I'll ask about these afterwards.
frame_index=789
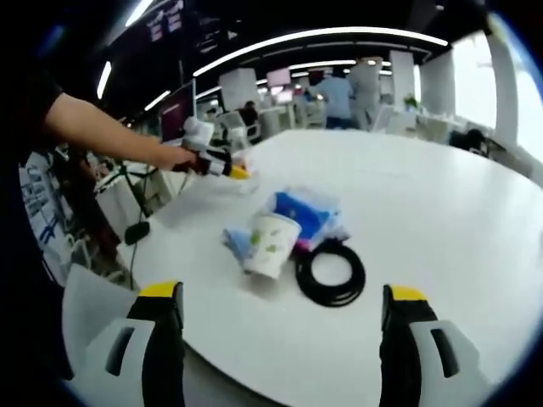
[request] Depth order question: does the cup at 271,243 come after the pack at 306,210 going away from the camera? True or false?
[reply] false
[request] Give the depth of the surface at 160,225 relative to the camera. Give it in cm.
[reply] 42.7 cm
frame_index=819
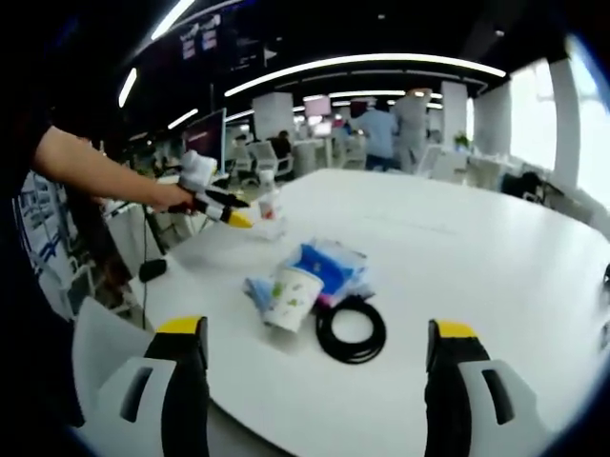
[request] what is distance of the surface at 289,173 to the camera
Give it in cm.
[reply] 336.6 cm
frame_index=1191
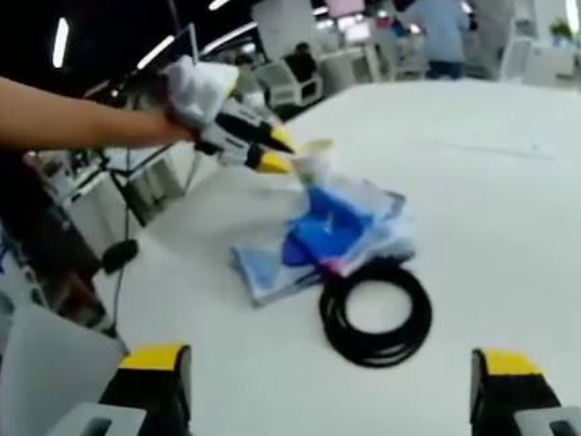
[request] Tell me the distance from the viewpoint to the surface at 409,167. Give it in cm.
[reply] 44.0 cm
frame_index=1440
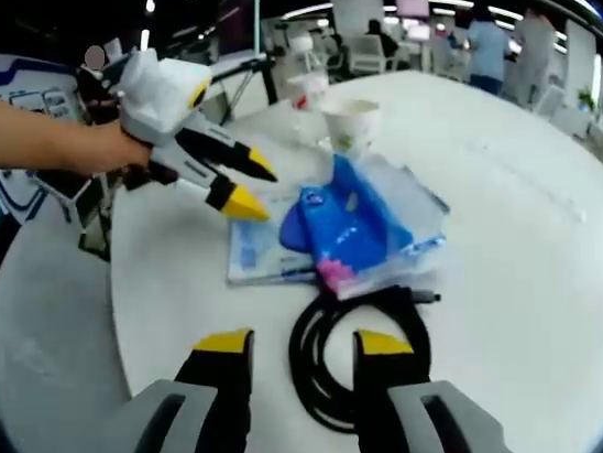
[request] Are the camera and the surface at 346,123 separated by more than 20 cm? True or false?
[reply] true
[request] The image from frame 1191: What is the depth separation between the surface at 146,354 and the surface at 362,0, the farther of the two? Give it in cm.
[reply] 249.5 cm
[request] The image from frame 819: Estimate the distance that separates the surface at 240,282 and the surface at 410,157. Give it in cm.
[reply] 262.3 cm
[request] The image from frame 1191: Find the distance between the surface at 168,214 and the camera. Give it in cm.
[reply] 61.8 cm
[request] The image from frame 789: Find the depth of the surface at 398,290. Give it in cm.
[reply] 7.8 cm
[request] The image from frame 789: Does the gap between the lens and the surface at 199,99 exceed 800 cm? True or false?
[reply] false
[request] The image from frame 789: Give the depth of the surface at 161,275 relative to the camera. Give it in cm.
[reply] 28.2 cm
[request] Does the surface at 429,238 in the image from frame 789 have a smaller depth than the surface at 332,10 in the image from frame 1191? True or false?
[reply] true
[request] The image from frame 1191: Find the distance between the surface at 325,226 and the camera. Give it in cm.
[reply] 33.8 cm
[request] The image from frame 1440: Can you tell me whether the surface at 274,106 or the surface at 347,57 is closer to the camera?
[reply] the surface at 274,106
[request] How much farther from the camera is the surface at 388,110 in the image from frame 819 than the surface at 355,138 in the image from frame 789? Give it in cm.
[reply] 137.5 cm
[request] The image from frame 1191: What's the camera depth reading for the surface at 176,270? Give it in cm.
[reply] 42.5 cm
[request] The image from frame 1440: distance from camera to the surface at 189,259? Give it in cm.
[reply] 23.8 cm
